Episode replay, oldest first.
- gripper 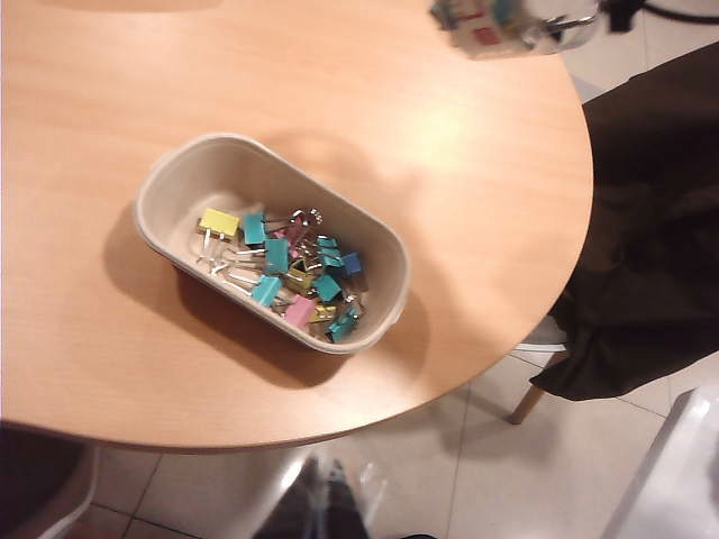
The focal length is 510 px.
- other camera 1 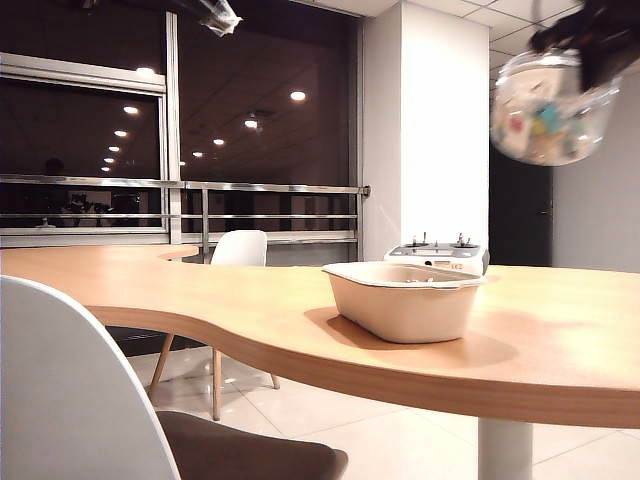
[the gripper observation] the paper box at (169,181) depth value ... 34.8 cm
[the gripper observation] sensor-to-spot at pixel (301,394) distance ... 35.2 cm
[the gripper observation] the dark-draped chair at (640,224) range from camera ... 75.4 cm
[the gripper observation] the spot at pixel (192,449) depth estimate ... 32.0 cm
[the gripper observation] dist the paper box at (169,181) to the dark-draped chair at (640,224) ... 67.3 cm
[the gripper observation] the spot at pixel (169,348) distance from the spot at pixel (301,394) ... 9.3 cm
